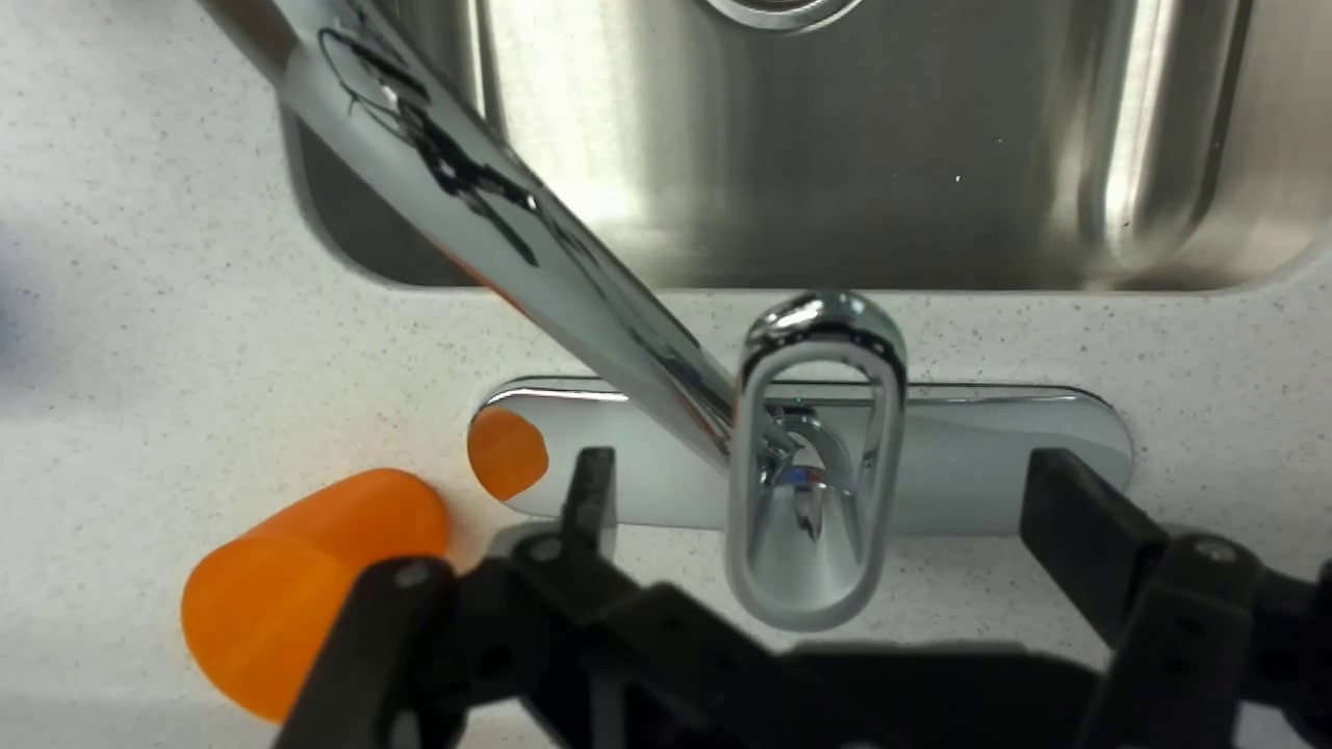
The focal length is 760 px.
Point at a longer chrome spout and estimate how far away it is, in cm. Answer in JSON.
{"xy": [330, 50], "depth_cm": 13.2}
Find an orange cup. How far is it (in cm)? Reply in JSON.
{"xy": [271, 584], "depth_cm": 28.6}
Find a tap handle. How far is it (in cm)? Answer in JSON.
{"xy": [812, 495], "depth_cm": 21.3}
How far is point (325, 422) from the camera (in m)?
0.318
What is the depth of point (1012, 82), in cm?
39.0
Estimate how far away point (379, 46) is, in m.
0.137
